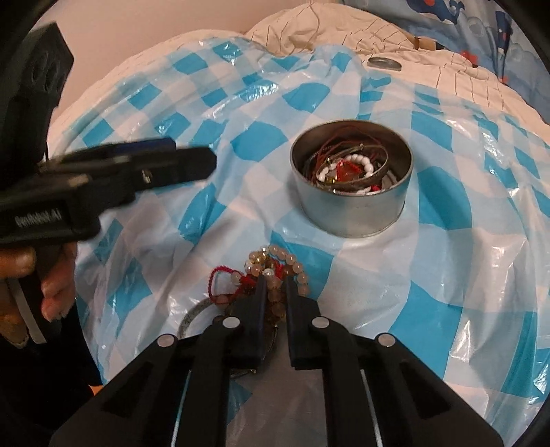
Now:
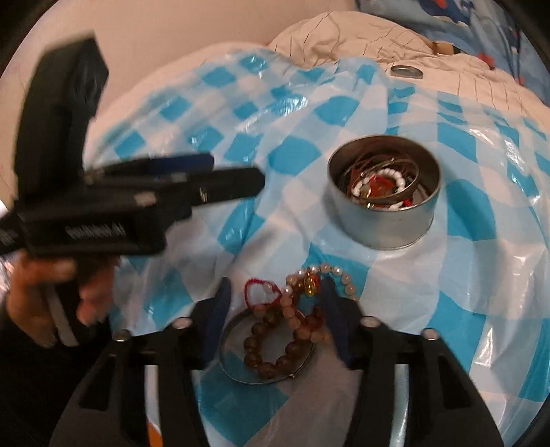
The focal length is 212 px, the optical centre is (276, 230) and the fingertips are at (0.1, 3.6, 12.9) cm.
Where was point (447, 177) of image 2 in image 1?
[419, 164]
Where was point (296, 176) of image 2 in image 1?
[259, 162]
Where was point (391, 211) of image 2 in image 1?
[357, 196]
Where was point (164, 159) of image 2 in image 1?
[123, 145]
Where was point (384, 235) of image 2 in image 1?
[350, 222]
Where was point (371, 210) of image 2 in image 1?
[336, 195]
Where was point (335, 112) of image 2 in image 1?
[305, 98]
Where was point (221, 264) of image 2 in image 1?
[180, 254]
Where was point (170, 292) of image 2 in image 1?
[131, 284]
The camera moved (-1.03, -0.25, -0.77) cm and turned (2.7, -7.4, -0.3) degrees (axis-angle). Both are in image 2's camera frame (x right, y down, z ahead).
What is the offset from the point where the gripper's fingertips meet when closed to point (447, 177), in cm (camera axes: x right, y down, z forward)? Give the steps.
Same point in image 1: (419, 164)
Lens distortion: too large to triangulate
Estimated depth ≈ 14.4 cm
Right of the camera ≈ 15.9 cm
Down from the camera ≈ -4.9 cm
Offset = (right, down, depth) − fingertips = (15.9, -4.9, 14.4) − (0.1, 3.6, 12.9) = (15.8, -8.5, 1.5) cm
Between the fingers? no
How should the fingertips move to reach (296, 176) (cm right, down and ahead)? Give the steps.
Same point in image 1: (259, 162)
Lens distortion: small
Without the rotation = (259, 162) rotated by (-2.7, 7.4, 0.3) degrees = (287, 173)
Shift in x = 287 − 296 = -9 px, too small to triangulate
Estimated depth ≈ 21.6 cm
Right of the camera = (x − centre x) × depth / focal length = (296 − 276) × 21.6 / 212 = 2.0 cm
Down from the camera = (y − centre y) × depth / focal length = (176 − 230) × 21.6 / 212 = -5.5 cm
Offset = (right, down, depth) − fingertips = (2.0, -5.5, 21.6) − (0.1, 3.6, 12.9) = (1.9, -9.1, 8.7) cm
Between the fingers? no
